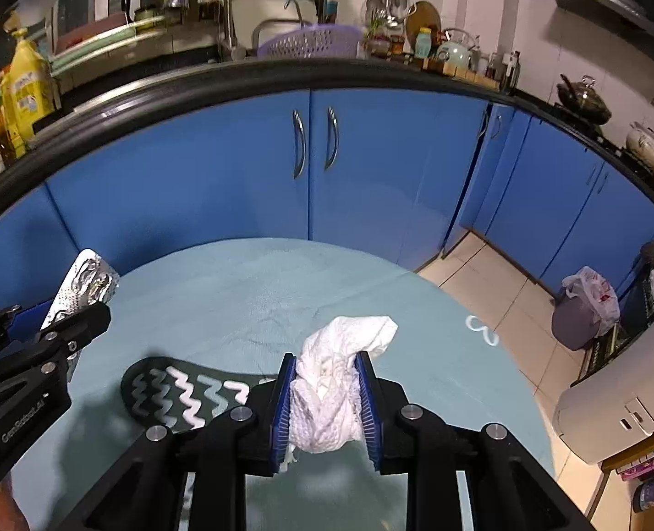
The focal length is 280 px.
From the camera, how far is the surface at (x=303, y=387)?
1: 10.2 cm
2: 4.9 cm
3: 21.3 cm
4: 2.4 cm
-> 1
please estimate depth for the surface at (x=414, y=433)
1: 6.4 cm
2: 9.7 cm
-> 1
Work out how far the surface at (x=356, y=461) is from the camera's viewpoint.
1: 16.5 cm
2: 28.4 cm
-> 1
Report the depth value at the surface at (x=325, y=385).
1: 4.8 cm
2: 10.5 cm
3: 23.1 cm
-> 2
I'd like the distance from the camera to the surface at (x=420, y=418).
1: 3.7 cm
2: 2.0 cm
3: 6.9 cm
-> 3
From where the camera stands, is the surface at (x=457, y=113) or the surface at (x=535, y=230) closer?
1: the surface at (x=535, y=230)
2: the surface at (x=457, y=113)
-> 2
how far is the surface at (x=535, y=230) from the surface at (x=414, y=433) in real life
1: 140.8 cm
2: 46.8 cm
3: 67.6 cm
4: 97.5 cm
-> 1
